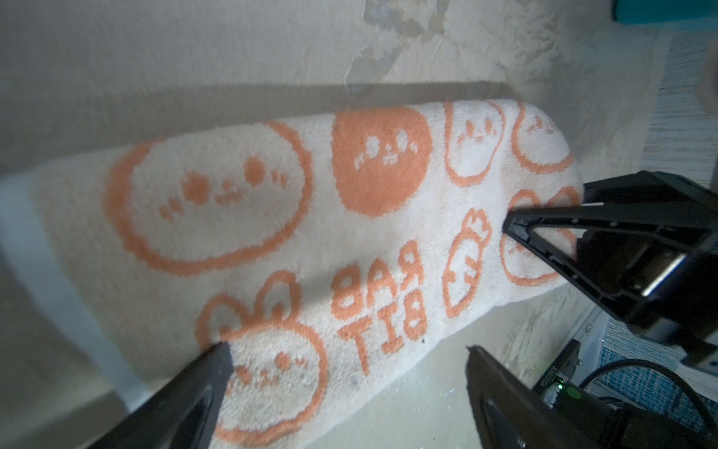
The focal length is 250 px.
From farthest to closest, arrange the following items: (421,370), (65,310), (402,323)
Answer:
1. (421,370)
2. (402,323)
3. (65,310)

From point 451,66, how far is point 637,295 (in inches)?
6.04

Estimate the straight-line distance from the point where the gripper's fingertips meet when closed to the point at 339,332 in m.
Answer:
0.012

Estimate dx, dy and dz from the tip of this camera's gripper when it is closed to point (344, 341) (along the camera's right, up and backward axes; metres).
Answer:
(0.000, 0.001, -0.013)

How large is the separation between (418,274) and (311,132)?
8.0cm

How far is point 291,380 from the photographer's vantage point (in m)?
0.097

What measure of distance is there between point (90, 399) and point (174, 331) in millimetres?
27

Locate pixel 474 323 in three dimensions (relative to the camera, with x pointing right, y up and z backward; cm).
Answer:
(9.5, -7.3, -18.5)

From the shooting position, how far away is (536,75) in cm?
15.6

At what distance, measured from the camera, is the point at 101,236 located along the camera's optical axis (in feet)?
0.211

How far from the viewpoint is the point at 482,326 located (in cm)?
19.3

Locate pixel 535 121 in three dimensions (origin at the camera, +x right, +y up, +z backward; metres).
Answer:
(0.108, 0.051, -0.142)

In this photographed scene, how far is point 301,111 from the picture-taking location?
0.085 meters

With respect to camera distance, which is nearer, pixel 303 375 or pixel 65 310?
pixel 65 310

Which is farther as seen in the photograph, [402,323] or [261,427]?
[402,323]

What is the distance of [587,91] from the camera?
205mm

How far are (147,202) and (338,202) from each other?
2.31 inches

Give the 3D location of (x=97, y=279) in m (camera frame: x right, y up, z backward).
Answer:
(-0.064, -0.015, -0.065)

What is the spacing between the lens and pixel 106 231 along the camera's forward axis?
0.213 feet

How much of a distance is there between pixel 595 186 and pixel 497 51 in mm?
107

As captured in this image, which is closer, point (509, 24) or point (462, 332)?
point (509, 24)

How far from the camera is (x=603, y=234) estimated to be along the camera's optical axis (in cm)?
14.6

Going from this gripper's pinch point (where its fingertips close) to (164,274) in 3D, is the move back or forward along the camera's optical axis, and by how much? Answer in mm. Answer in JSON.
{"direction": "back", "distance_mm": 21}

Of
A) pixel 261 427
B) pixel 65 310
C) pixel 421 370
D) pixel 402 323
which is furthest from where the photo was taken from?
pixel 421 370

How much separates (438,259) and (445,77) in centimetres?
8.2

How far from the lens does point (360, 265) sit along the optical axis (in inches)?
4.19

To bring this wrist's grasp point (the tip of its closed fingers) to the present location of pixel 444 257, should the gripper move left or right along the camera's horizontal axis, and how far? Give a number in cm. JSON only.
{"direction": "right", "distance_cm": 5.2}
